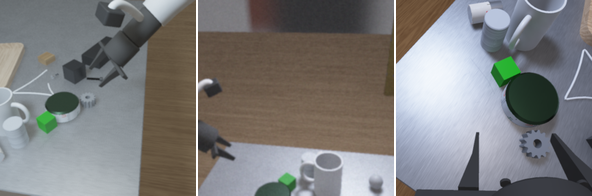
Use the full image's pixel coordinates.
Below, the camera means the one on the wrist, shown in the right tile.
how far to the cube at x=504, y=71 from the fingertips
A. 11.5 inches
B. 16.2 inches
C. 5.8 inches
D. 8.2 inches
Answer: C. 5.8 inches
In this wrist-cam shot, is the gear on the left or the right side of the fingers?
A. left
B. right
Answer: B. right
Determine if the end effector, advanced 2 inches along its pointing direction, would still be short of the gear.
A. Yes
B. No
Answer: A. Yes
Where do I need to move, side to side and up and down, to be pointing at the cylinder at x=494, y=29?
A. 0.3 inches to the left / 2.6 inches down
B. 0.3 inches to the left / 2.6 inches up
Answer: B. 0.3 inches to the left / 2.6 inches up
Determine if the end effector, advanced 20 inches along its pointing direction, would still be short of the battery.
A. No
B. Yes
Answer: A. No
